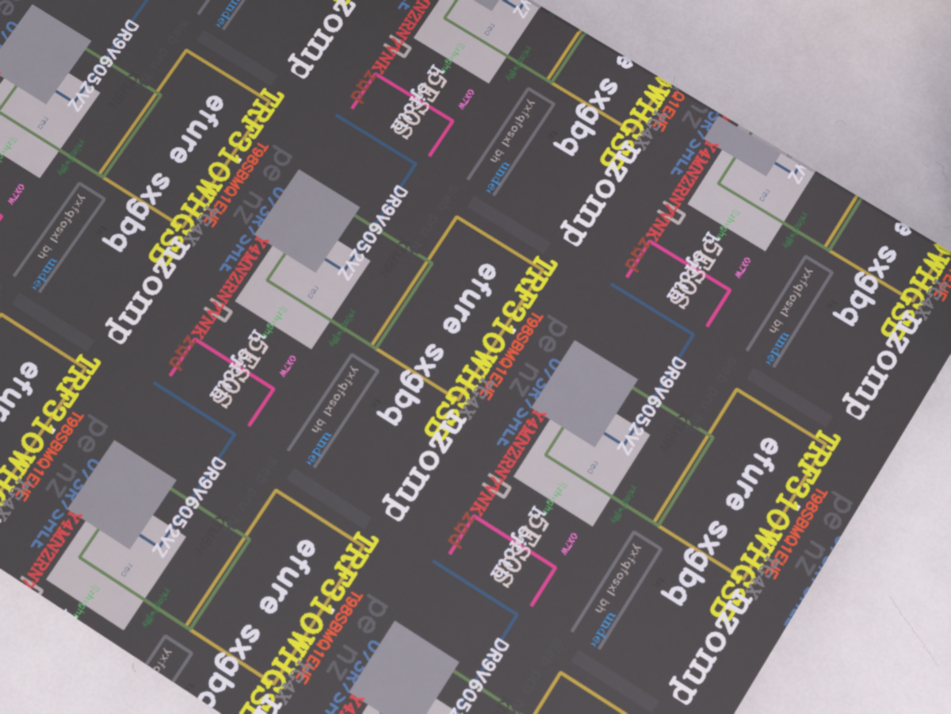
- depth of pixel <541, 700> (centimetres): 40.1
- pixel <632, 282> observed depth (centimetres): 41.8
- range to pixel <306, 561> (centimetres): 40.6
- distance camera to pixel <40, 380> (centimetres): 41.4
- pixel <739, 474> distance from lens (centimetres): 41.0
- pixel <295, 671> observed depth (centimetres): 40.2
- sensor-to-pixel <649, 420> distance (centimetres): 41.2
